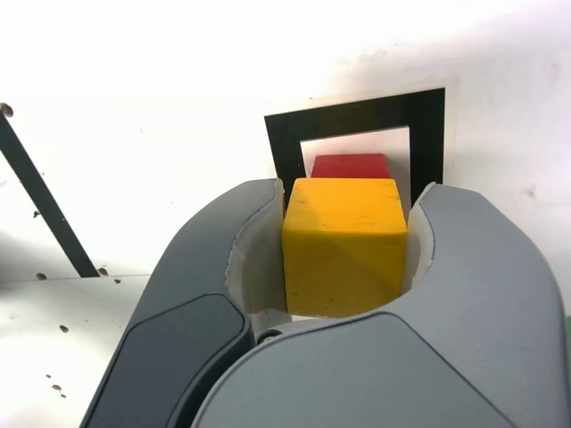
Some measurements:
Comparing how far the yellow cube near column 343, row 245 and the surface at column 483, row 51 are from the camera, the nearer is the yellow cube near column 343, row 245.
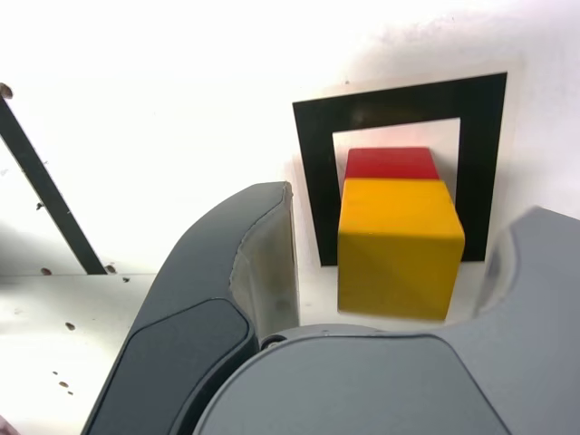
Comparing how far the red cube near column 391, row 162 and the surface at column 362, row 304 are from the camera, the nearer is the surface at column 362, row 304.
